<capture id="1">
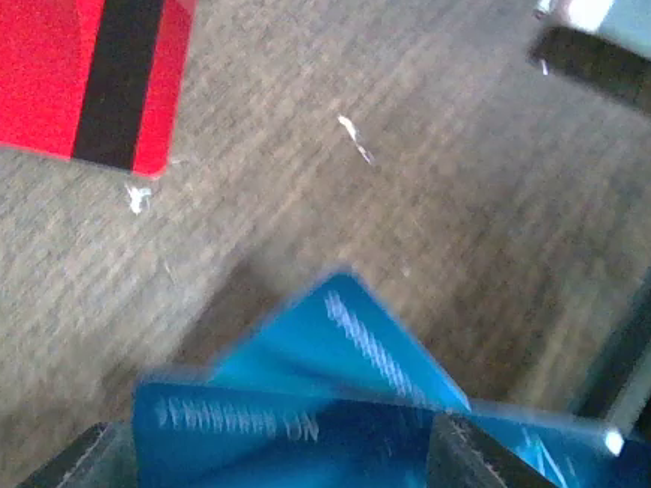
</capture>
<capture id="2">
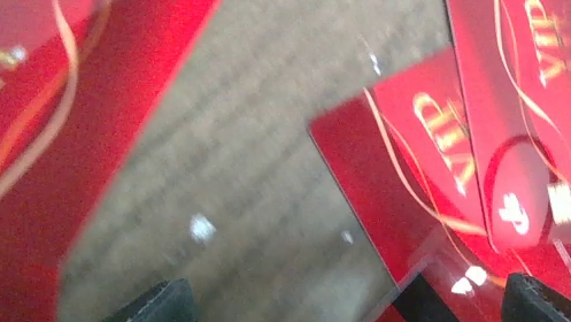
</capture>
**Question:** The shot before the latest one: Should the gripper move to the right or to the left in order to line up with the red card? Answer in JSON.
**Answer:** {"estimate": "left"}

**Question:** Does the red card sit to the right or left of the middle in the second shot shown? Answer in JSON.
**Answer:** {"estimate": "right"}

